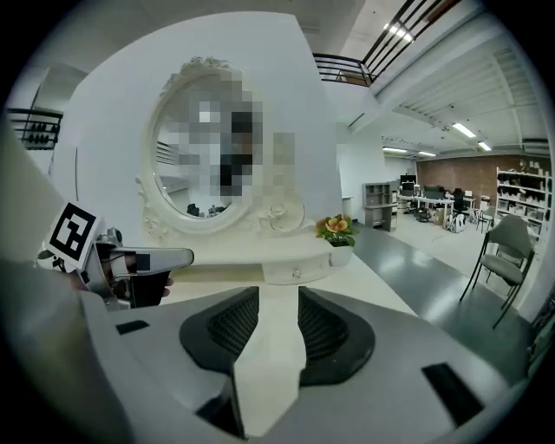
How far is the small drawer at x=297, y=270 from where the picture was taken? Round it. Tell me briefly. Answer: 30 cm from the camera.
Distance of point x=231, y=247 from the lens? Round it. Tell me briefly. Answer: About 39 cm.
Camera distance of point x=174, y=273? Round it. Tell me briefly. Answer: The camera is 42 cm from point x=174, y=273.
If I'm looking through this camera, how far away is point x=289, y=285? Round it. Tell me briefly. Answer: I'd say 32 cm.
